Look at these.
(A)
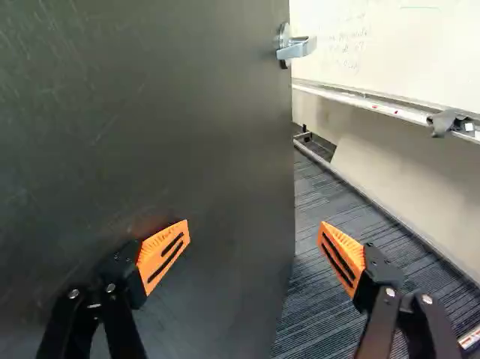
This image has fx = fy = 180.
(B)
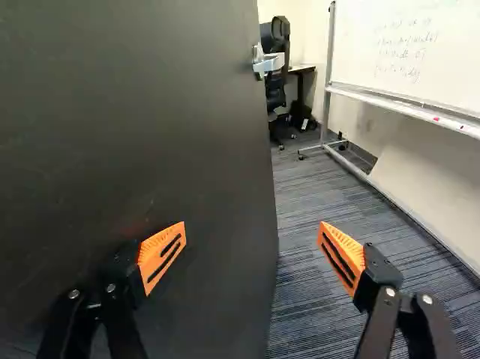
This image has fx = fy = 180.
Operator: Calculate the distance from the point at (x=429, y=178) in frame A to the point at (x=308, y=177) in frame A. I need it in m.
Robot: 0.83 meters
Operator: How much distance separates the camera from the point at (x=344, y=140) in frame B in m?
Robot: 1.95 meters
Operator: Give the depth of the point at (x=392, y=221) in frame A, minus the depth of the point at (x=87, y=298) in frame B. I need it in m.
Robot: 1.02 meters
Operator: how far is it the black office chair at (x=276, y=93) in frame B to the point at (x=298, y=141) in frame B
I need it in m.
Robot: 0.67 meters
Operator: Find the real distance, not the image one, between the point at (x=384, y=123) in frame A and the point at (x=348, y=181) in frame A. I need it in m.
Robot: 0.45 meters
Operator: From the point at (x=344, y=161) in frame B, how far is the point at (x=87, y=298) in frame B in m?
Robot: 1.84 meters
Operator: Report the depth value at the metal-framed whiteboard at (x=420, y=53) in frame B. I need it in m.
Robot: 0.80 meters
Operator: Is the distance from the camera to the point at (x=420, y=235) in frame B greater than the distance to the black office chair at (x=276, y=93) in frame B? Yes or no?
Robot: No
